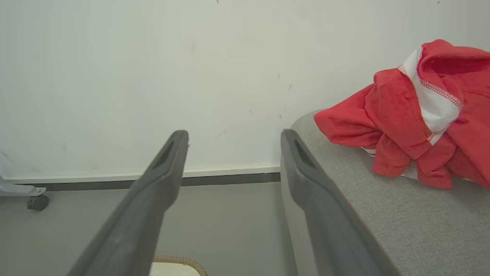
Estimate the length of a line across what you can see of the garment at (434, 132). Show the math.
Physical span ≈ 16.4 cm
Endpoints: (423, 183), (454, 46)
Span in pixels = sqrt((454 - 423)^2 + (183 - 46)^2) = 140 px
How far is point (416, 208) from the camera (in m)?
0.27
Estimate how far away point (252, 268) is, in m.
0.57
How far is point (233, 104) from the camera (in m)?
0.71
